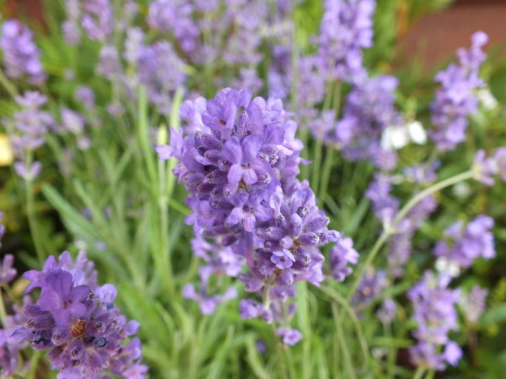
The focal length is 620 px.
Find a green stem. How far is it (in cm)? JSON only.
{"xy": [400, 218], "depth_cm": 16.3}
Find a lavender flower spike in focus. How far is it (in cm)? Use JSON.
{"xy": [250, 201], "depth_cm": 11.3}
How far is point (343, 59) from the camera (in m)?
0.20
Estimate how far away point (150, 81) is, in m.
0.24
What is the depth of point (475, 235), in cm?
20.5
